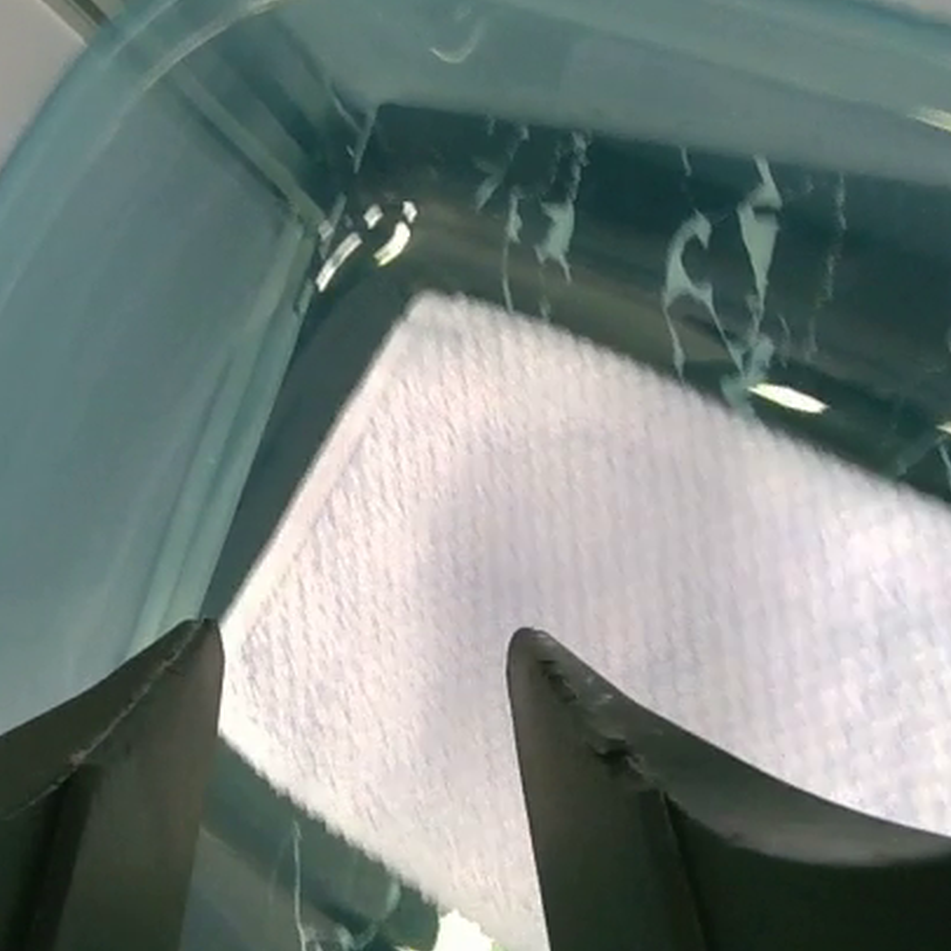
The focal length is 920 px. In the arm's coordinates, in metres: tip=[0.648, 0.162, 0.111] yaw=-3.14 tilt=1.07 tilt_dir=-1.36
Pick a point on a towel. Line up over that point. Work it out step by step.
Towel: pixel (832, 624)
Spot straight below the gripper: (468, 666)
Error right in the picture: about 0.076 m
Error up in the picture: about 0.008 m
Picture right, in the arm's axes = (cos(yaw), sin(yaw)) = (cos(-3.14), sin(-3.14)) = (-1.000, -0.002)
Picture up, in the arm's axes = (-sin(yaw), cos(yaw)) = (0.002, -1.000)
Move = error right * picture right + error up * picture up = 0.076 * (-1.000, -0.002) + 0.008 * (0.002, -1.000) = (-0.076, -0.008) m
Goal = tip + move = (0.648, 0.162) + (-0.076, -0.008) = (0.572, 0.154) m
Distance to move = sqrt((-0.076)^2 + (-0.008)^2) = 0.076 m
Already lined up (within 0.02 m)? 0.076 >= 0.02, so no
